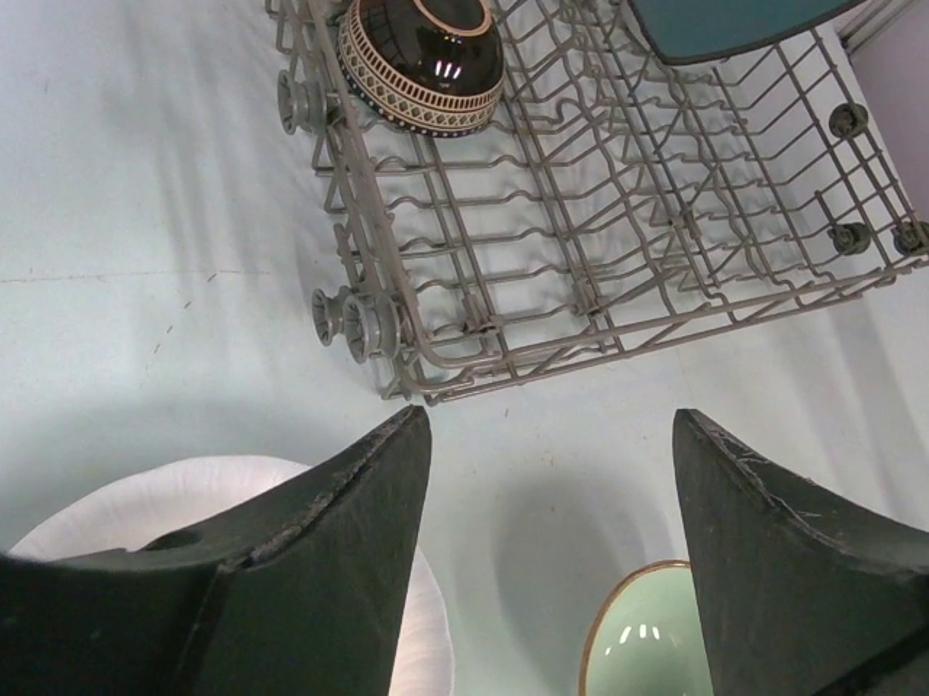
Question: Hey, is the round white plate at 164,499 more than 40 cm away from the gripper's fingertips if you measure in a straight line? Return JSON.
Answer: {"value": false}

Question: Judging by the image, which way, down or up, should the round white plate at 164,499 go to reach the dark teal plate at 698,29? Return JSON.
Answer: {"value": "up"}

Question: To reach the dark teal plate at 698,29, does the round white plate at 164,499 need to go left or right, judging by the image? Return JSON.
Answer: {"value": "right"}

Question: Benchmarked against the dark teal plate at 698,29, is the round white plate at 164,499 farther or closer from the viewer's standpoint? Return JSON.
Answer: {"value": "closer"}

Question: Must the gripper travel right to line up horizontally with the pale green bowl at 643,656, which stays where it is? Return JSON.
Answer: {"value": true}

